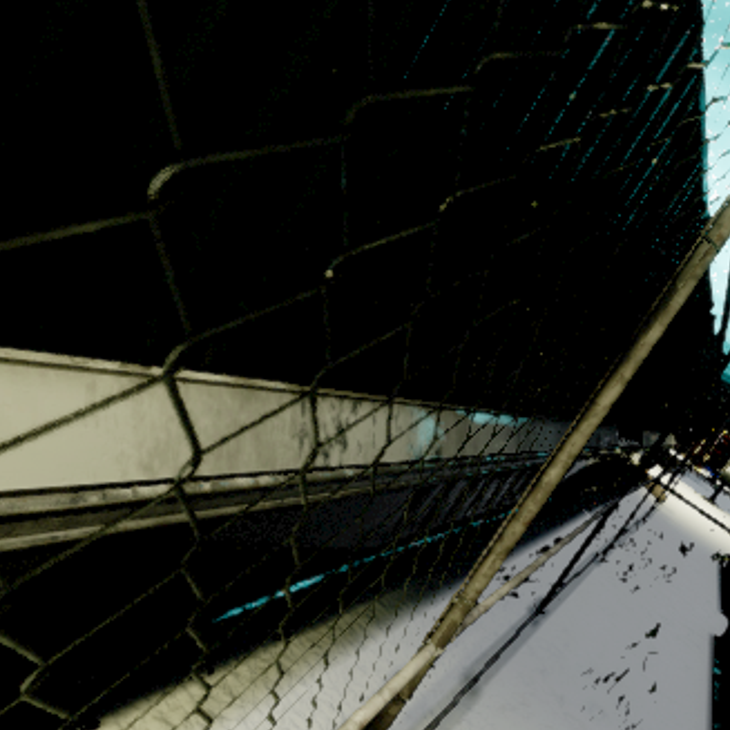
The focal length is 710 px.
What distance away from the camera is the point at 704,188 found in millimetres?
5914

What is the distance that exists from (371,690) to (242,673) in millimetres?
916

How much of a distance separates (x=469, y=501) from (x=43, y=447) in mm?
4108

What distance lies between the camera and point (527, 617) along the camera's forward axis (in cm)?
666

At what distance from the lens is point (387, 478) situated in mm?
3239

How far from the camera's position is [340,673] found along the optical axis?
4.12 meters

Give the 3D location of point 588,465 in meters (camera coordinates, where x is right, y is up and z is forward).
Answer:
(3.20, -1.45, 9.75)

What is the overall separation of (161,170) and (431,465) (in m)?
3.43

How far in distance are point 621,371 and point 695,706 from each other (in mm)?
6887

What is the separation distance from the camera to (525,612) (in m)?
6.69

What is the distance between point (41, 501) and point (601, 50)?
106 inches

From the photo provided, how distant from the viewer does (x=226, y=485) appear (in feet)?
7.12

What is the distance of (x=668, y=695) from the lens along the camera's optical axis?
691 centimetres

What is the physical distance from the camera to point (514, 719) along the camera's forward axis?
4.92 metres

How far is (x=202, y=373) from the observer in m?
2.12

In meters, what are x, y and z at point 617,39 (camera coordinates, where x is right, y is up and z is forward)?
(1.11, 1.40, 3.12)

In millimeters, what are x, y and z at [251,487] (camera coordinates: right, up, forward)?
(-344, -396, 2271)

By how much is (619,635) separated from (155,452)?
24.4 feet
